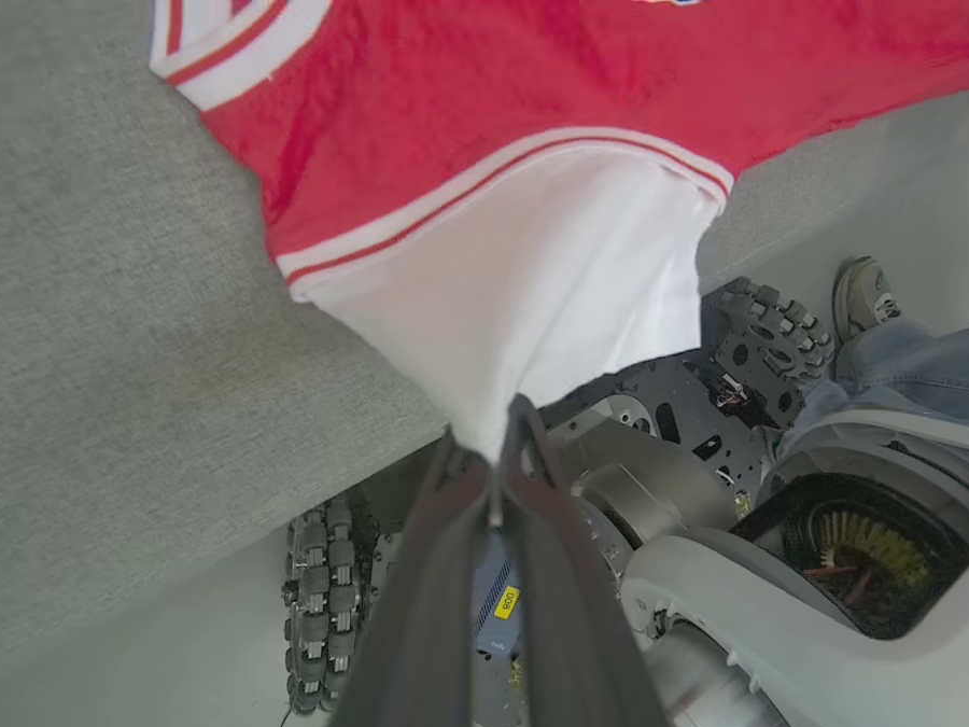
### Is the shoe more than 3 in in width?
yes

